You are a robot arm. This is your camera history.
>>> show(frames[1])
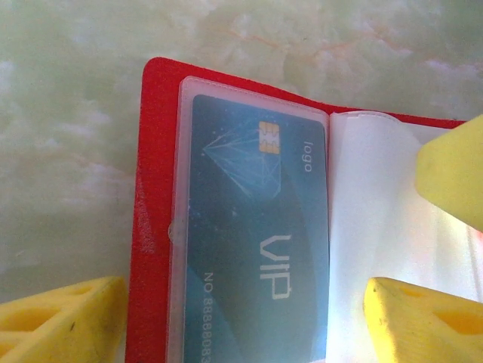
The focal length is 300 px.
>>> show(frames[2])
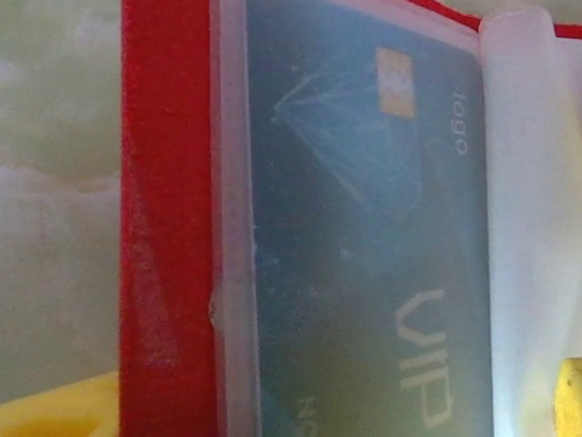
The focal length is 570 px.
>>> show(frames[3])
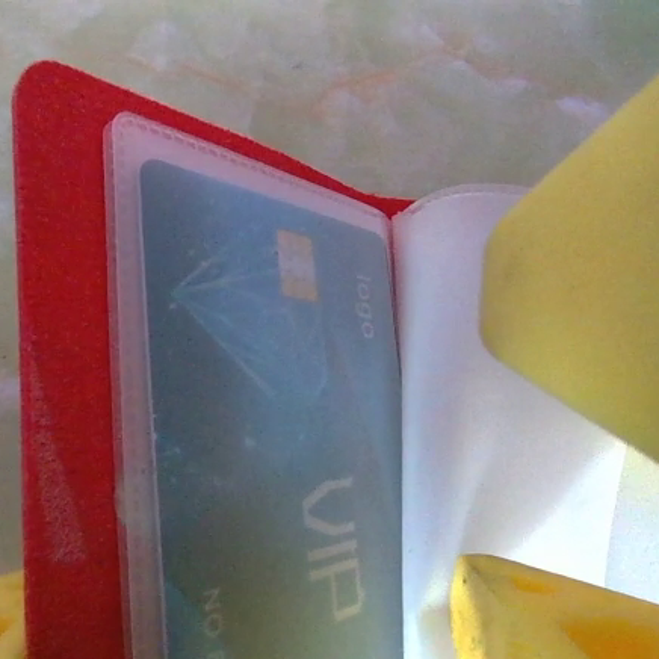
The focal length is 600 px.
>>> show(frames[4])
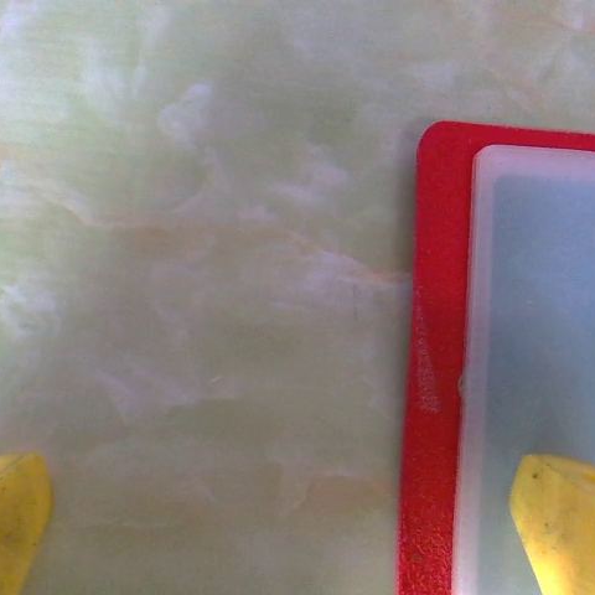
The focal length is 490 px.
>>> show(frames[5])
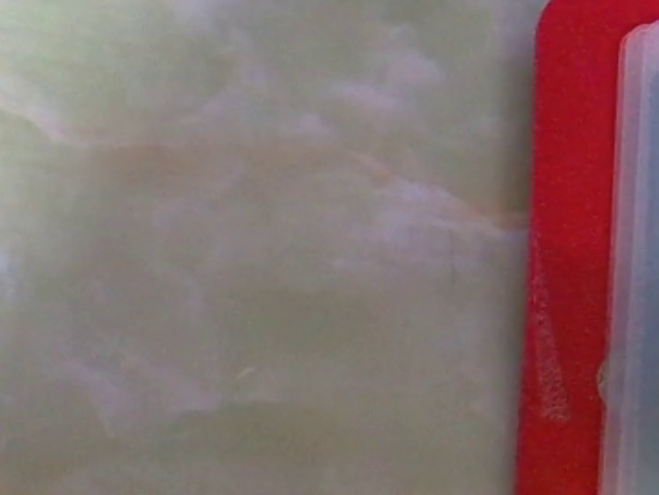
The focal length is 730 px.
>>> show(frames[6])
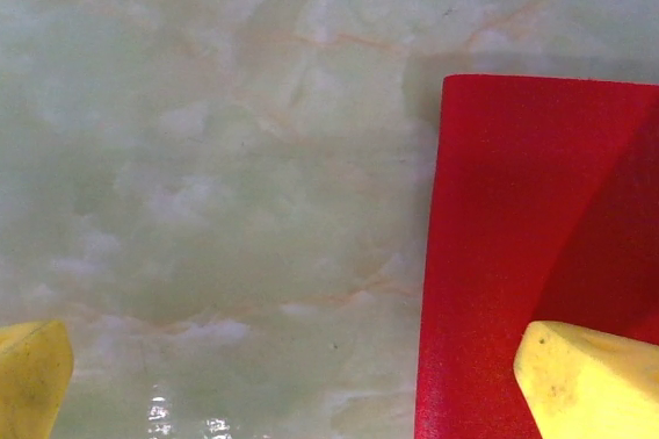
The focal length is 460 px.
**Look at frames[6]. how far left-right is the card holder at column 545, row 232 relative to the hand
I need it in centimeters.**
Right: 5.1 centimeters.

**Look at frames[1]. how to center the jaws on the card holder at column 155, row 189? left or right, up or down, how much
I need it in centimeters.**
Left: 2.6 centimeters, then up: 2.9 centimeters.

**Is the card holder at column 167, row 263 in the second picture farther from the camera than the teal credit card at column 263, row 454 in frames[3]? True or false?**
False.

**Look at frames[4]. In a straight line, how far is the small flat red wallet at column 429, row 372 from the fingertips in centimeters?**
Approx. 3.4 centimeters.

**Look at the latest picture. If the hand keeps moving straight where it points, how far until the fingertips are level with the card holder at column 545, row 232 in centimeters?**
Approx. 0.7 centimeters.

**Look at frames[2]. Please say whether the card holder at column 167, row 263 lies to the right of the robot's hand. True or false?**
False.

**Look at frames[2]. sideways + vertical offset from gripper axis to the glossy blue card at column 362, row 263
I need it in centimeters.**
Left: 0.3 centimeters, then up: 2.1 centimeters.

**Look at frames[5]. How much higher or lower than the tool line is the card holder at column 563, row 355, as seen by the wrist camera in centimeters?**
Up: 1.1 centimeters.

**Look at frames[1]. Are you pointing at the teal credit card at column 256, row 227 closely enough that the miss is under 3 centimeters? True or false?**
True.

